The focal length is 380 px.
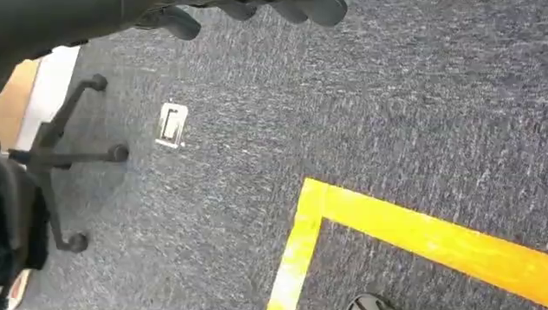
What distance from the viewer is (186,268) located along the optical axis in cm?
85.7

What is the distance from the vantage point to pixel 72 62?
147.8 cm

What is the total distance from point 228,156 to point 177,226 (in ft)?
0.757

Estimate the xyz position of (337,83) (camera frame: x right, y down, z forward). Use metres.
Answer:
(0.110, -0.126, 0.666)

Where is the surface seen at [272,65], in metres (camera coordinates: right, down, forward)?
(-0.004, -0.185, 0.772)

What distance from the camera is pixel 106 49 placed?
1288mm

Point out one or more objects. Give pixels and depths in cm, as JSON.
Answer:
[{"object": "carpet", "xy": [421, 94], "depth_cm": 57.0}]

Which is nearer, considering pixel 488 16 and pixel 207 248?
pixel 488 16

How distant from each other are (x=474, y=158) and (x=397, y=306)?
0.757ft

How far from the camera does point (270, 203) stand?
727 mm

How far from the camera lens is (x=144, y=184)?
40.16 inches

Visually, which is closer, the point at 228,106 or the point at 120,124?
the point at 228,106

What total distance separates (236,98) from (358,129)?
1.022ft

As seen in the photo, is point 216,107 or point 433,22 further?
point 216,107

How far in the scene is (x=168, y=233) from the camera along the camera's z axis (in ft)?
3.022

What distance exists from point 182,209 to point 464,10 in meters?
0.694

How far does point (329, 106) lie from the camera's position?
67.0cm

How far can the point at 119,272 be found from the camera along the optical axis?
40.53 inches
